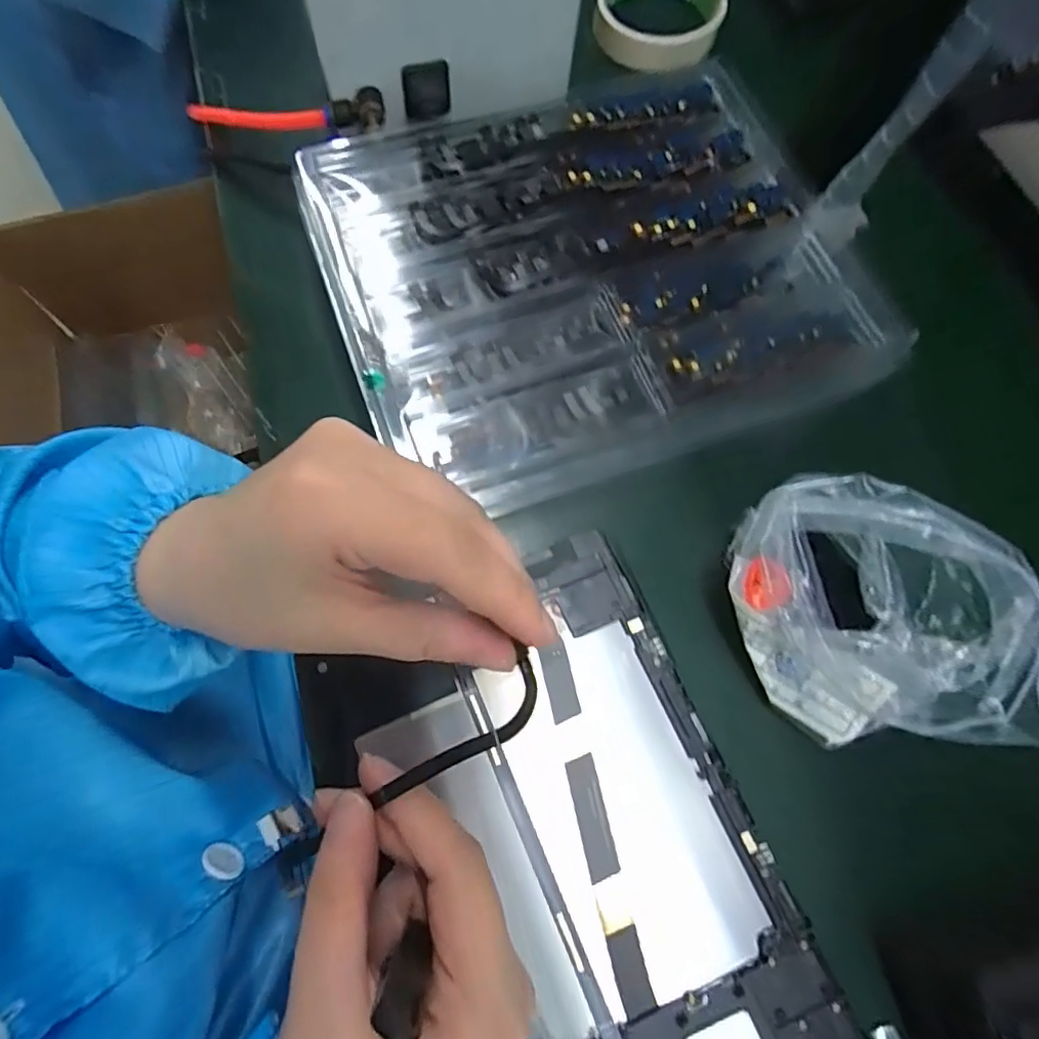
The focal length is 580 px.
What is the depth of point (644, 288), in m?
0.30
